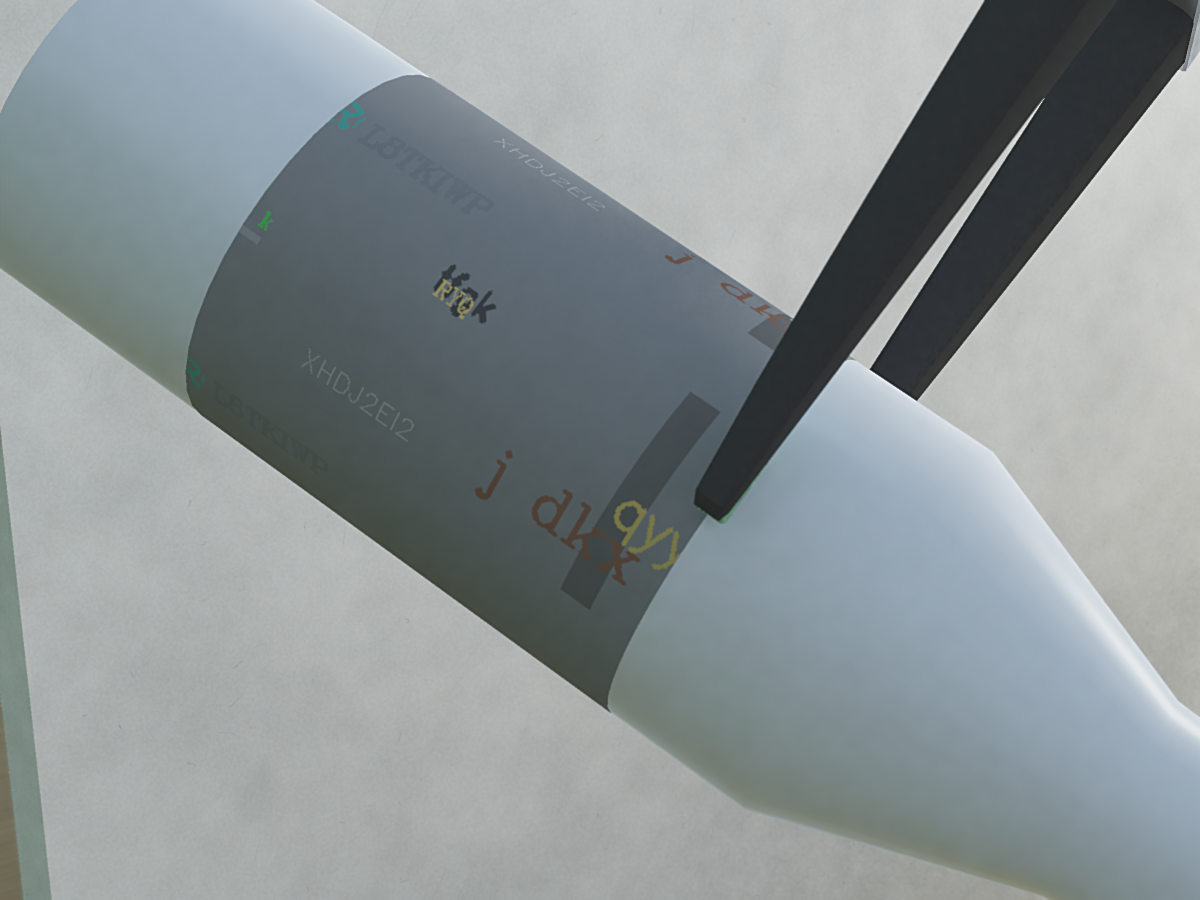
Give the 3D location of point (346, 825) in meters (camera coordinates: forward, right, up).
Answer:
(0.660, -0.072, -0.107)

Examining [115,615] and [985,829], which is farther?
[115,615]

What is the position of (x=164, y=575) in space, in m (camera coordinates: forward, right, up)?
(0.609, -0.114, -0.033)

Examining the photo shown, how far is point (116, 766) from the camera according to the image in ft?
2.006

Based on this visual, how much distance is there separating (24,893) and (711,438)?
38.5cm

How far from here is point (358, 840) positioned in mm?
664

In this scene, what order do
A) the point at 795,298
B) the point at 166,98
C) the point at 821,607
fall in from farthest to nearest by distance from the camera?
the point at 795,298
the point at 166,98
the point at 821,607

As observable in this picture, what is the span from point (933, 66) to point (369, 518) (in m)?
0.462

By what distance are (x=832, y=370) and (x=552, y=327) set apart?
0.129ft

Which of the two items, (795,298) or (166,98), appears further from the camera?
(795,298)

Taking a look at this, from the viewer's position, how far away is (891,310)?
0.752m

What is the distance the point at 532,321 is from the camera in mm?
305

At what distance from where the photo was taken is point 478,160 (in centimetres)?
31.9

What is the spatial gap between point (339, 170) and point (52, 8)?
274mm

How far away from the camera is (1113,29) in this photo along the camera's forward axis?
0.359 meters

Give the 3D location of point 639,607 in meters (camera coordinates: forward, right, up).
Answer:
(0.300, 0.005, -0.020)

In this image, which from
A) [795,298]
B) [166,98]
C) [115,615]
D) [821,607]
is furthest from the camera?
[795,298]

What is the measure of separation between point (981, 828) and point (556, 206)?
101mm

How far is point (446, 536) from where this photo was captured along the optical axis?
1.025 ft

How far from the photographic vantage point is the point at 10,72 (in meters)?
0.557

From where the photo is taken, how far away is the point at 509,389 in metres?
0.303
